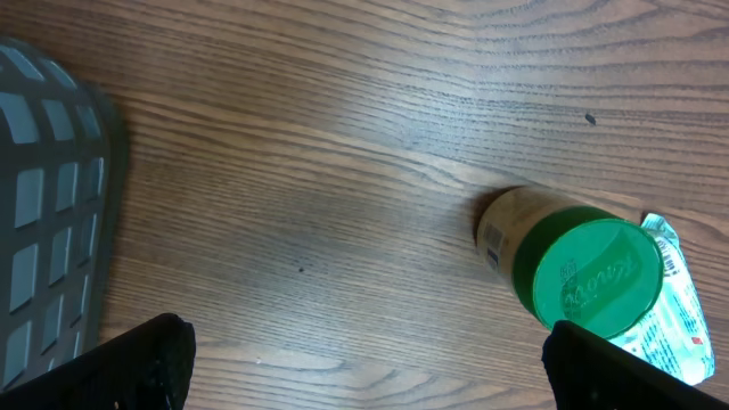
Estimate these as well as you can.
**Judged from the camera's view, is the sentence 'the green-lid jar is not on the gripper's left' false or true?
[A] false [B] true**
[B]

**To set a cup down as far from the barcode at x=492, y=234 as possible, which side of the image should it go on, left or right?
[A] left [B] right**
[A]

